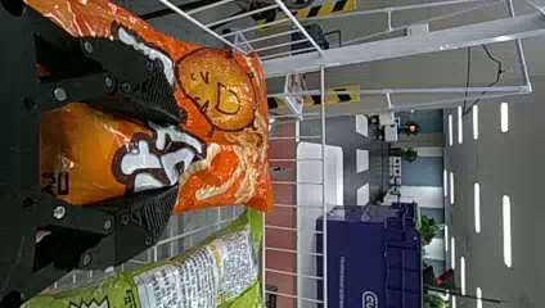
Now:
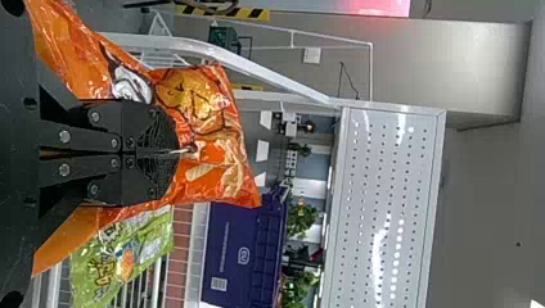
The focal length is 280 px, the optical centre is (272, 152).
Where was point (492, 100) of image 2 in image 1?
out of view
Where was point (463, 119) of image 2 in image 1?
out of view
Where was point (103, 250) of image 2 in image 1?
out of view
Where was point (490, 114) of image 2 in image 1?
out of view
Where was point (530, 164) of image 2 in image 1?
out of view
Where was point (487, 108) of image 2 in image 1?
out of view
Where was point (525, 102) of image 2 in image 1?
out of view
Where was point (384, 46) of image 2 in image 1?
out of view
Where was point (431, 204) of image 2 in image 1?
out of view
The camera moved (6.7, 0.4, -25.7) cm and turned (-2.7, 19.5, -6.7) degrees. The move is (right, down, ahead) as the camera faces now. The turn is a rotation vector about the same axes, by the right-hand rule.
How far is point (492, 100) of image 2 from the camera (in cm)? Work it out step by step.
Same point in image 1: out of view, so can't triangulate
Estimated depth ≈ 200.9 cm
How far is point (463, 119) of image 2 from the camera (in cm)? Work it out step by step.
Same point in image 1: out of view, so can't triangulate
Estimated depth ≈ 230.1 cm
